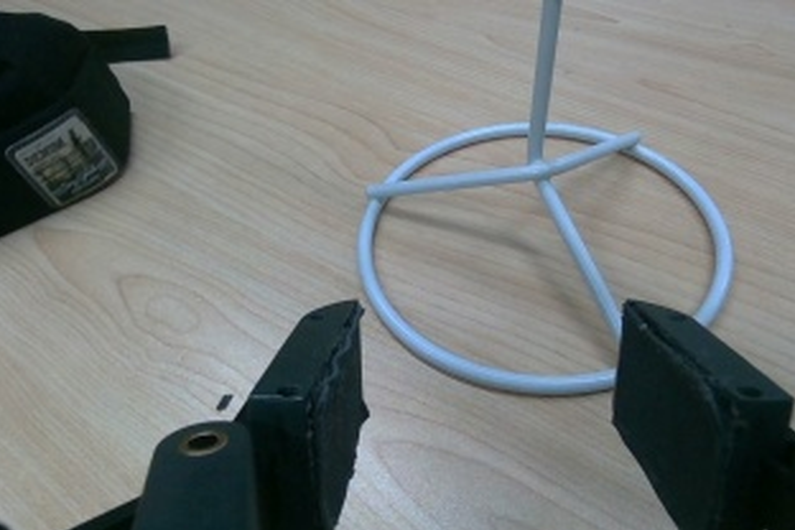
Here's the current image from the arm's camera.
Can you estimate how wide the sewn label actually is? about 32 millimeters
